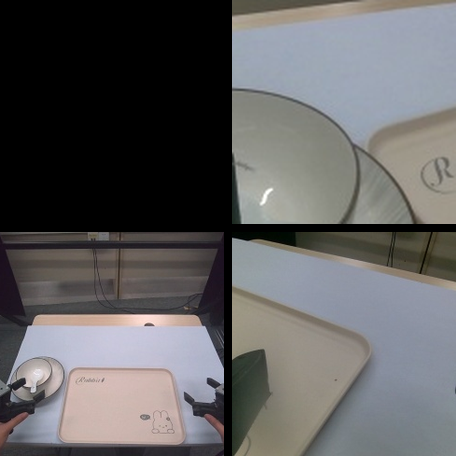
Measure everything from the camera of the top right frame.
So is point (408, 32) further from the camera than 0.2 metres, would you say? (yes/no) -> yes
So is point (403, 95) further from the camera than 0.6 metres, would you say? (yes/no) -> no
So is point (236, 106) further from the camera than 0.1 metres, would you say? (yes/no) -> yes
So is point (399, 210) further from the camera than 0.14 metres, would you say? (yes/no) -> yes
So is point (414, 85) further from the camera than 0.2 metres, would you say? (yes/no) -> yes
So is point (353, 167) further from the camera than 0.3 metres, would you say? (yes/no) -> no
